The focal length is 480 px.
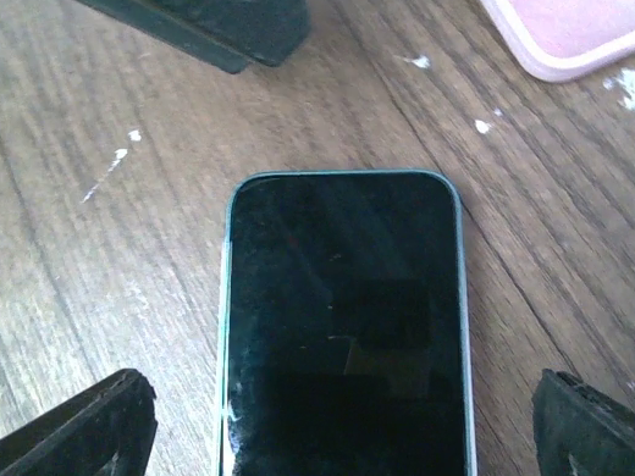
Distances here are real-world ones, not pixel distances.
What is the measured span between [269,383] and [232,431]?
0.056 ft

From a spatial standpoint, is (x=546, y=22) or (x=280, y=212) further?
(x=546, y=22)

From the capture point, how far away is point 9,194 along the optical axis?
0.591 feet

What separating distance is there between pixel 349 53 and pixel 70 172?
113 mm

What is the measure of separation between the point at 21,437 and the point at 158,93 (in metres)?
0.143

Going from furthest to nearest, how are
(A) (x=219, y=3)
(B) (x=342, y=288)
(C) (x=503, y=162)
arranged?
(C) (x=503, y=162) > (B) (x=342, y=288) > (A) (x=219, y=3)

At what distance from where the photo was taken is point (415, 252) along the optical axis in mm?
142

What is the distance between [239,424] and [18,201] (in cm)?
11.8

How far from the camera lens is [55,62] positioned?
18.9 centimetres

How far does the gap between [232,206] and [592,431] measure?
4.39 inches

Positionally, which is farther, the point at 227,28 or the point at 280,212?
the point at 280,212

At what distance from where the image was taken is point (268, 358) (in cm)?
14.1

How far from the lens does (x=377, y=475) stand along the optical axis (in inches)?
5.25

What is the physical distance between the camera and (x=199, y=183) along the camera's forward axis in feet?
0.567

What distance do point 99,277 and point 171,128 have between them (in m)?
0.060

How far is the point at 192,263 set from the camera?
6.59 inches

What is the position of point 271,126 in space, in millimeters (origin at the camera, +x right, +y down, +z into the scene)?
(-17, -41, 174)

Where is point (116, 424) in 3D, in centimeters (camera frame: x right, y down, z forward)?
(-3.4, 3.2, 8.3)

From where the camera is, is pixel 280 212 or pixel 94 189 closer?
pixel 280 212

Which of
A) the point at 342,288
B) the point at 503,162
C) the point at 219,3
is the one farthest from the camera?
the point at 503,162

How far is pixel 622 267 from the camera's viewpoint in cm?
15.1

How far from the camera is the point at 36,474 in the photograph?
2.46 inches

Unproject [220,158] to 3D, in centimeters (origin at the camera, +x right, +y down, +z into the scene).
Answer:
(-3.5, -2.9, 17.4)
